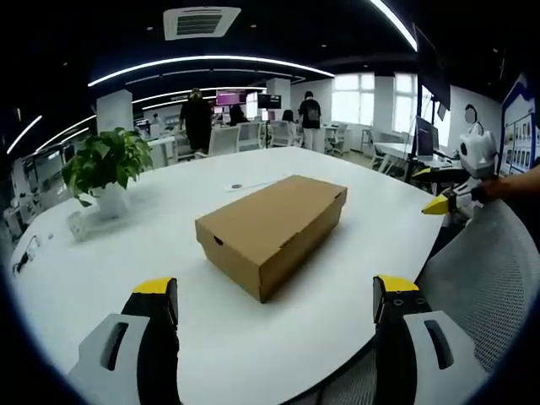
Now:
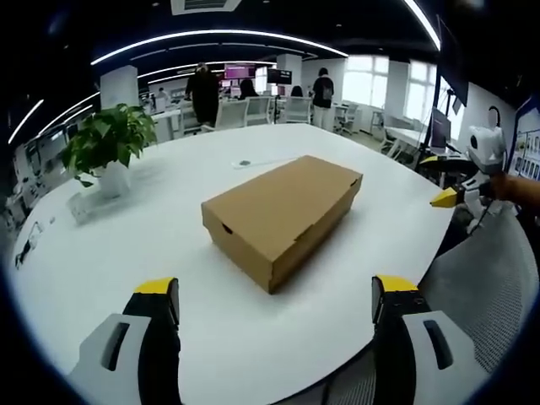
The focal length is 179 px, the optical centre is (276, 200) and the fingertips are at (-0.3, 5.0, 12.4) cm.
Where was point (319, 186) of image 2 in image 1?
[304, 200]
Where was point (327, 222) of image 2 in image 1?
[315, 232]
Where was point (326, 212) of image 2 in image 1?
[311, 221]
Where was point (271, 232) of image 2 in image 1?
[259, 241]
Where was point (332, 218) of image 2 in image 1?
[320, 228]
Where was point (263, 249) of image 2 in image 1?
[251, 255]
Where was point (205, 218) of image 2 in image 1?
[198, 233]
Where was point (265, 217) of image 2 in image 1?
[253, 229]
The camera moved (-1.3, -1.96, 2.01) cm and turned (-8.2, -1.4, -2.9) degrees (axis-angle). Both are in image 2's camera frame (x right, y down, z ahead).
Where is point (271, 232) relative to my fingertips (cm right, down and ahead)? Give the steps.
In image 1: (259, 241)
Lens distortion: small
Corrected for the turn = (259, 241) rotated by (8.2, 1.4, 2.9) degrees = (262, 214)
Shift in y = 214 − 232 = -18 px
Pixels from centre = 214 − 200 = 14 px
Depth = (focal length × move down − pixels from centre × move ahead) / shift = (179 × (-1.96) − 14 × 2.01) / (-18) = (-350.84 − 28.14) / (-18) = -378.98 / (-18) = 21.1 cm
Right of the camera = (x − centre x) × depth / focal length = (271 − 276) × 21.1 / 179 = -0.6 cm
Down from the camera = (y − centre y) × depth / focal length = (232 − 200) × 21.1 / 179 = 3.8 cm
From the fingertips = (right, down, depth) − fingertips = (-0.6, 3.8, 21.1) − (-0.3, 5.0, 12.4) = (-0.3, -1.2, 8.7) cm
Between the fingers? no
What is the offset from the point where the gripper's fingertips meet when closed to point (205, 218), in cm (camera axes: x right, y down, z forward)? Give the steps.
In image 1: (198, 233)
Lens distortion: too large to triangulate
Depth by eye ≈ 26.5 cm
Right of the camera ≈ -11.1 cm
Down from the camera ≈ 2.7 cm
From the fingertips = (right, down, depth) − fingertips = (-11.1, 2.7, 26.5) − (-0.3, 5.0, 12.4) = (-10.8, -2.3, 14.1) cm
Between the fingers? no
